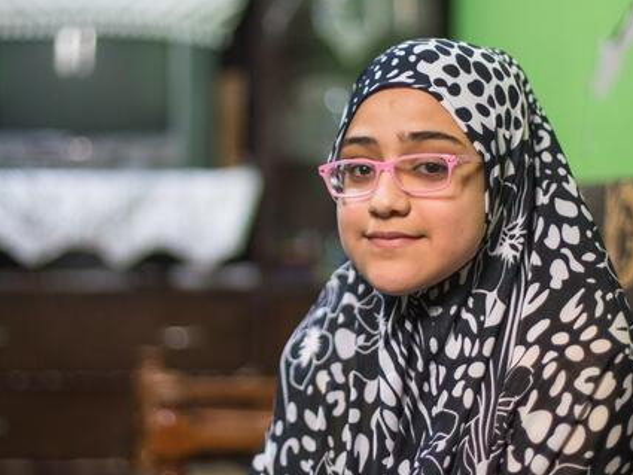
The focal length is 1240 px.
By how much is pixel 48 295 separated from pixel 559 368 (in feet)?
8.61

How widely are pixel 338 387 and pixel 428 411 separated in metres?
0.15

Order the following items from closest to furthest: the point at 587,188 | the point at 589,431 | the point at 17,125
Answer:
1. the point at 589,431
2. the point at 587,188
3. the point at 17,125

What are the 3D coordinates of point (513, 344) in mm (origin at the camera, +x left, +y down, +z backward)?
(-195, 106, -1226)

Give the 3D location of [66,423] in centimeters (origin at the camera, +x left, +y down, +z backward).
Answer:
(73, 54, -362)

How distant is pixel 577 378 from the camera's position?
1173 millimetres

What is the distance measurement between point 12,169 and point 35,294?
406 millimetres

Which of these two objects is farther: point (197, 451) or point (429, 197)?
point (197, 451)

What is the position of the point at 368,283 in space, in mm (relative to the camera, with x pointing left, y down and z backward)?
(-60, 53, -1424)

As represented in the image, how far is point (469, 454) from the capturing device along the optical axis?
3.96 ft

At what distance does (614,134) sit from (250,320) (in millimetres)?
1631

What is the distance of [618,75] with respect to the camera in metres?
2.18

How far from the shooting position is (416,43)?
1.33 m

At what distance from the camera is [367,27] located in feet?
11.6

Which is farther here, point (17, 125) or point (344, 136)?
point (17, 125)

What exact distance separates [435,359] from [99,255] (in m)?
2.63

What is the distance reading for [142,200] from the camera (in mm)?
3691

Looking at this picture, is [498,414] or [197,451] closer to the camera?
[498,414]

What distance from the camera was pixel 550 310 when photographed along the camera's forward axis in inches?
47.9

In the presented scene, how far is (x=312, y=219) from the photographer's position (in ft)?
12.3

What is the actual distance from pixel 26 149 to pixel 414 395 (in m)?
2.68

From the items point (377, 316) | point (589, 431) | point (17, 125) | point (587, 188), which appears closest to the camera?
point (589, 431)

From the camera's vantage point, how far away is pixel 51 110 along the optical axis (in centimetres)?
382
